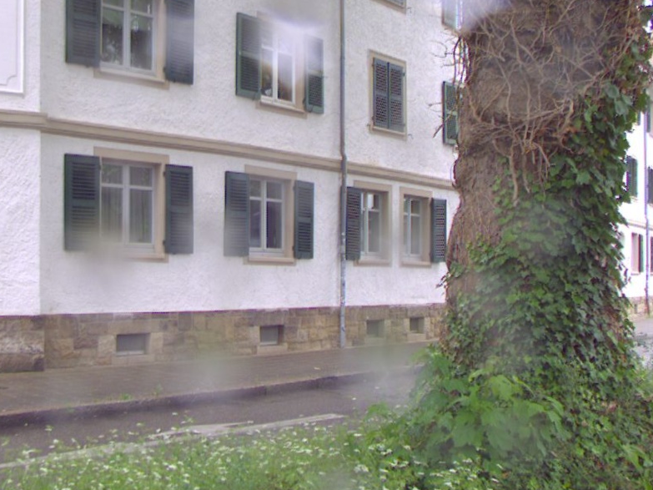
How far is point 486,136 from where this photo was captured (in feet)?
16.8

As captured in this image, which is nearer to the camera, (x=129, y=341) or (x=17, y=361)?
(x=17, y=361)

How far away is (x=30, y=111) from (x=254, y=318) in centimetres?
579

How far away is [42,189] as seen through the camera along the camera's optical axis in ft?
41.4

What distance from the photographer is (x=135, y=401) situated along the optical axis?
10.2 m

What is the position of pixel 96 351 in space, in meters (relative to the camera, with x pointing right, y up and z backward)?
(-3.75, -1.67, -13.12)

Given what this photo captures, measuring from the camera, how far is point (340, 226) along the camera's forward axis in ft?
59.2

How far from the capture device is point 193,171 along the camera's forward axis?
1473 centimetres

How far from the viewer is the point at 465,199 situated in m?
5.32

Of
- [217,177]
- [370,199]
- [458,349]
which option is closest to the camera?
[458,349]

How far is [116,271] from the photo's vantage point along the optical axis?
1356 centimetres

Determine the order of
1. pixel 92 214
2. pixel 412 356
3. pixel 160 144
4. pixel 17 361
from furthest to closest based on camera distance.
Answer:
pixel 160 144 → pixel 92 214 → pixel 17 361 → pixel 412 356

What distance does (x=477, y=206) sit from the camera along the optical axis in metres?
5.23

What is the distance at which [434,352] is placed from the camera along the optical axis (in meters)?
4.68

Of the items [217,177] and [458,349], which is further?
[217,177]

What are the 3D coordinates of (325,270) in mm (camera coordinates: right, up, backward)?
(-38, -515, -17645)

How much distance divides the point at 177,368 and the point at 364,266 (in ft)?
21.9

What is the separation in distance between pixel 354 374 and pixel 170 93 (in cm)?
565

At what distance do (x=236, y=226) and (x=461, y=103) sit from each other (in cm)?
1053

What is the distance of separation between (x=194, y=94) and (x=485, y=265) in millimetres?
10705

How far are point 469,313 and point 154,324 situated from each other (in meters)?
9.68

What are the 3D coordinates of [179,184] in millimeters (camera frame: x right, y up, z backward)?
(-2581, 1043, -14420)
